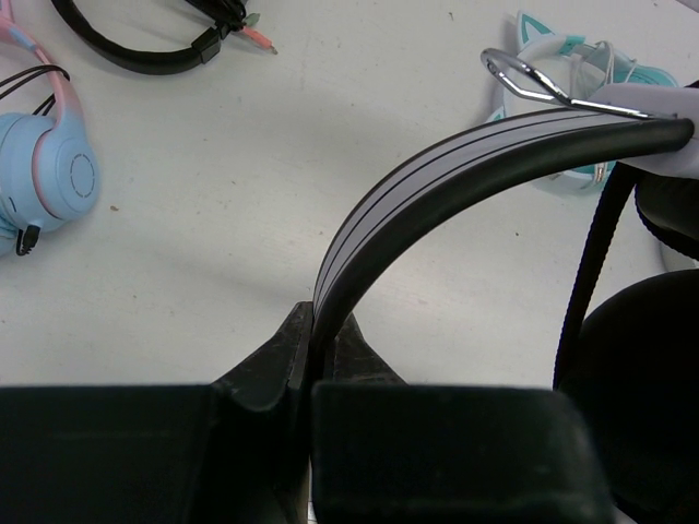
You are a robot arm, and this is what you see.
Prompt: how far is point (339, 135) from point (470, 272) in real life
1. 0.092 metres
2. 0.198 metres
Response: 2

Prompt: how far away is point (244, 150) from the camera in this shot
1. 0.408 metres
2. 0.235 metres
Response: 1

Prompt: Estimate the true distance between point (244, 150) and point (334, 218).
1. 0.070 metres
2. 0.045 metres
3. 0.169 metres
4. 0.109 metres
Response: 4

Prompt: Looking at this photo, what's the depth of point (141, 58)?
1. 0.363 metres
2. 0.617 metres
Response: 1

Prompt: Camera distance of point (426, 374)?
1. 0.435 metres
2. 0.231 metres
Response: 1

